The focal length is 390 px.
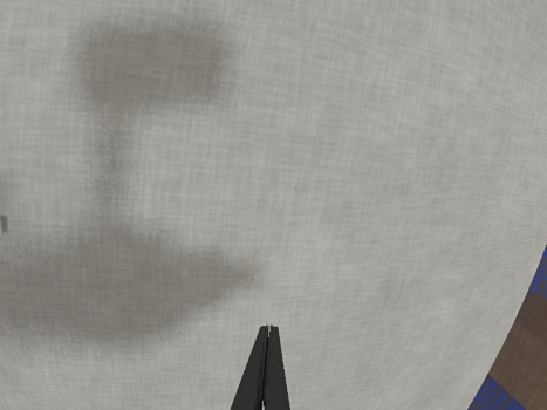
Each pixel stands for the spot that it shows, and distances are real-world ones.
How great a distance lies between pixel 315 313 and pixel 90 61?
0.572 ft

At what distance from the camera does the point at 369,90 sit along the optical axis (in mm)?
177

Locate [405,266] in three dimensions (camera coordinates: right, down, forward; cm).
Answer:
(8.1, 3.8, 22.6)

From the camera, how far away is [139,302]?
0.18m

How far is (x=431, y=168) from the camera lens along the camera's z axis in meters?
0.20

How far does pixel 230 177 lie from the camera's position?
17.2 centimetres

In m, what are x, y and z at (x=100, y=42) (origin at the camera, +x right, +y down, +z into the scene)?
(-0.070, -0.064, 0.135)

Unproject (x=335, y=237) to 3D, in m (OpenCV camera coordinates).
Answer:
(0.033, 0.017, 0.201)

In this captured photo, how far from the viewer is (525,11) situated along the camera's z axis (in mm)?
188

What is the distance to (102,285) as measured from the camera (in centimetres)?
17.1

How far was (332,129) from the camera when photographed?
17.9 cm

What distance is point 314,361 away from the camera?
0.23m

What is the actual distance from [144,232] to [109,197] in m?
0.02

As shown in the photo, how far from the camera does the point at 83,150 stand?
14.8cm
